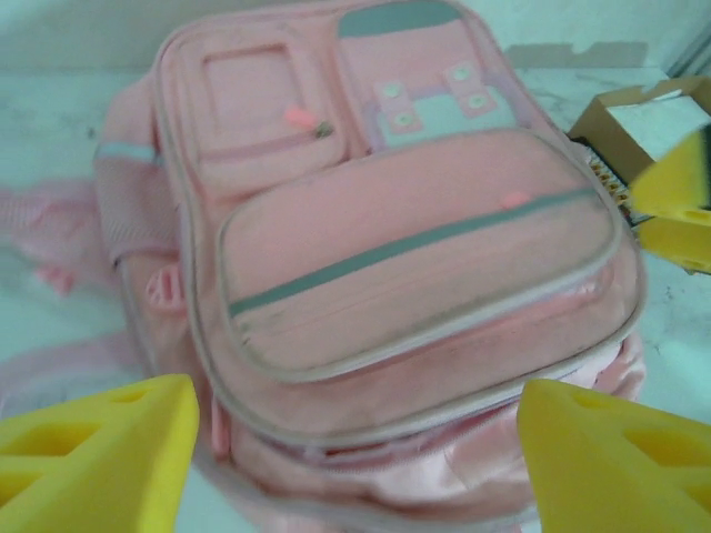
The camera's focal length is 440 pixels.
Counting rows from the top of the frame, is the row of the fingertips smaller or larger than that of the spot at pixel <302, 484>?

The row number is smaller for the fingertips.

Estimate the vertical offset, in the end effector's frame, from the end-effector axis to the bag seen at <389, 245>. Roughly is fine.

Go 4cm down.

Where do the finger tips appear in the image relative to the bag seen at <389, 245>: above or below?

The finger tips appear below the bag seen at <389, 245> in the image.

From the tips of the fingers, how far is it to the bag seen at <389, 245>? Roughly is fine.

Around 16cm to the bag seen at <389, 245>.

